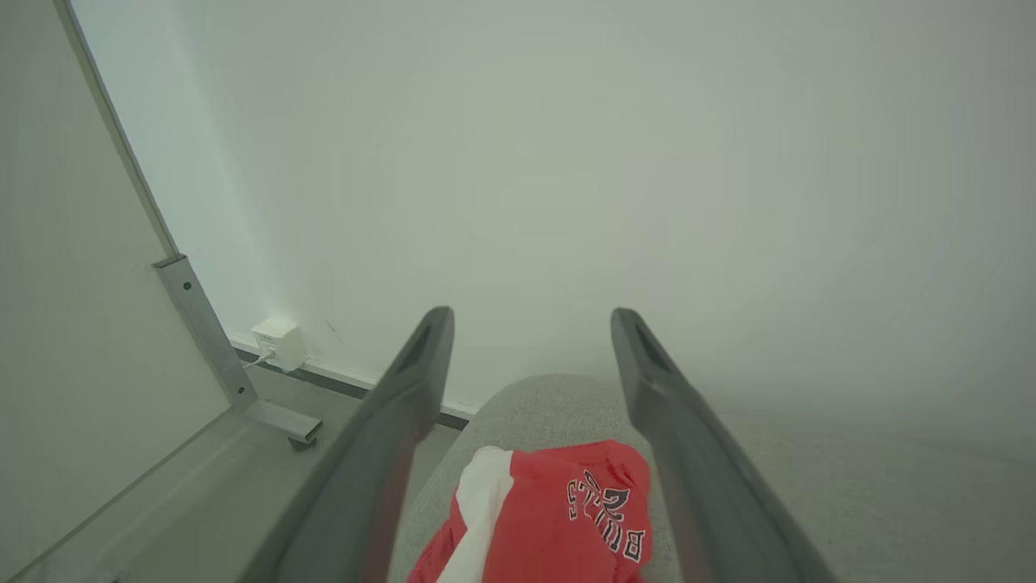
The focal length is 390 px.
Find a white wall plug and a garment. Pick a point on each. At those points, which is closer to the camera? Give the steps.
White wall plug: at (279, 342), depth: about 76.5 cm
Garment: at (558, 519), depth: about 21.2 cm
Comparison: 21.2 < 76.5
Closer: garment
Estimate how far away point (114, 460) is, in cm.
57.3
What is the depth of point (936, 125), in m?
0.307
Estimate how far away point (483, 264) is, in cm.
54.3
